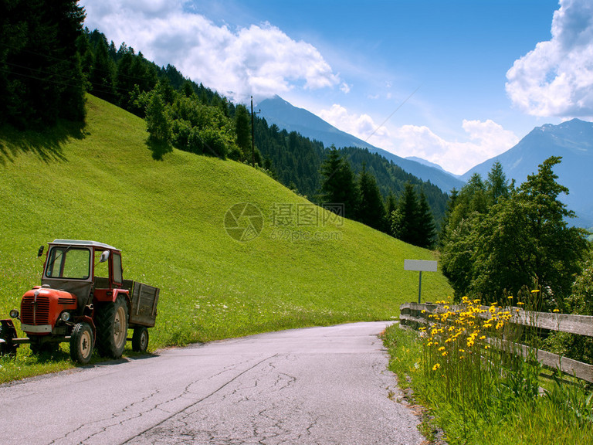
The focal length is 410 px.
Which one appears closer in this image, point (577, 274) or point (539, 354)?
point (539, 354)

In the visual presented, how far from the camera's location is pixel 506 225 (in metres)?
33.5

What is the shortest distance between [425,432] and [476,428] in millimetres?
675

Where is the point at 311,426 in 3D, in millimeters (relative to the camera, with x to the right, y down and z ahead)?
(193, 2666, 5422)

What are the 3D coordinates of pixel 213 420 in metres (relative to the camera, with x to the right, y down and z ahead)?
(-1.11, 2.64, 5.50)

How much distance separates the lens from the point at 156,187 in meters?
53.0

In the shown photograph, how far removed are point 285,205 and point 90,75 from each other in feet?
155

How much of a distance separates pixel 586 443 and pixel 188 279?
1146 inches

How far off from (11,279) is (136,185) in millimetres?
33857

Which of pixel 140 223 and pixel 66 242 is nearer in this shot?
pixel 66 242

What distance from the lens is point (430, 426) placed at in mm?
5540

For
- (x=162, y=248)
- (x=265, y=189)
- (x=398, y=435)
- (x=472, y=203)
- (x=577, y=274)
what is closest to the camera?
(x=398, y=435)

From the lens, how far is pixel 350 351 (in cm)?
1273

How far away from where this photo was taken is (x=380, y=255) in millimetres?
58255

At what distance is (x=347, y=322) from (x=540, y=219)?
17729mm

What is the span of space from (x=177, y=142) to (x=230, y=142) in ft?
38.2

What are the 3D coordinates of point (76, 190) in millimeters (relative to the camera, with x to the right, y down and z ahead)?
(-22835, -3316, 42264)

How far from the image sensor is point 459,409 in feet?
18.3

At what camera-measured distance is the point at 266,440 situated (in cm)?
483

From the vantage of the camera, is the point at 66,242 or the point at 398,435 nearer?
the point at 398,435

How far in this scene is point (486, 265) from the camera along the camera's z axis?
34.6 meters

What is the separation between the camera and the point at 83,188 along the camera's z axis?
4370 cm

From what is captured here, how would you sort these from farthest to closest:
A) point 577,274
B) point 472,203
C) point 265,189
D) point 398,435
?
point 472,203, point 265,189, point 577,274, point 398,435
